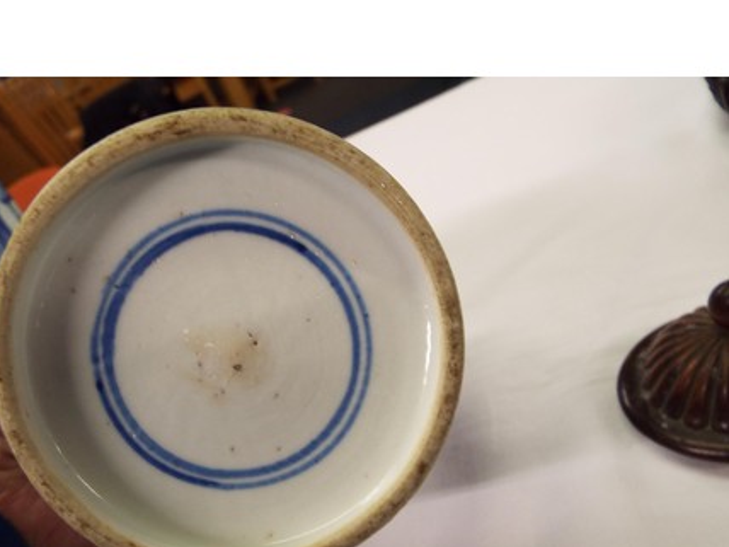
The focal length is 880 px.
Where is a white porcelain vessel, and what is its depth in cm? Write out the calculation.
Position in the image: (223, 345)
Edge pixels: (29, 212), (421, 477)
Size in the image = √((421 - 29)² + (477 - 212)²) = 473 px
Physical size ≈ 12.0 cm
Depth = focal length × physical size / size in the image = 880 × 12.0 / 473 = 22.3 cm
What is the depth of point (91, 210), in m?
0.21
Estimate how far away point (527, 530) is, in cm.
25.9
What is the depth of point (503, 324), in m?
0.32
